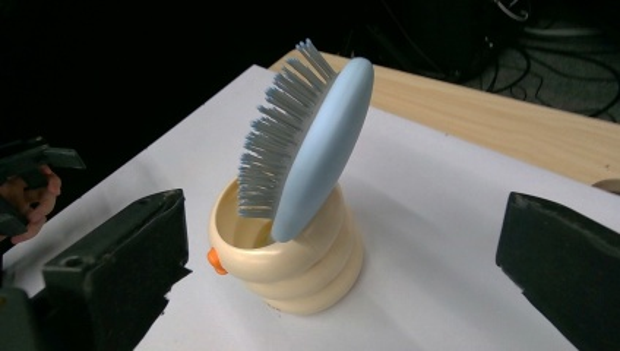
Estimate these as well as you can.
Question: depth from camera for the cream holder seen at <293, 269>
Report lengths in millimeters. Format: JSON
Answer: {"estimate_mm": 203}

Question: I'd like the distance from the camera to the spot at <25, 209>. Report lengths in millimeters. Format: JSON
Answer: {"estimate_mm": 374}

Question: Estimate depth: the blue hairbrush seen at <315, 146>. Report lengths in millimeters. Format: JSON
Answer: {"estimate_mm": 111}

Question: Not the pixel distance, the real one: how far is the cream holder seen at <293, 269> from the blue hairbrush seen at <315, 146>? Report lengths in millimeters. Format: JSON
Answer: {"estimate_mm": 116}

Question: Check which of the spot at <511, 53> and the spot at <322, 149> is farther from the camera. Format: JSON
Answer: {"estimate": "spot at <511, 53>"}

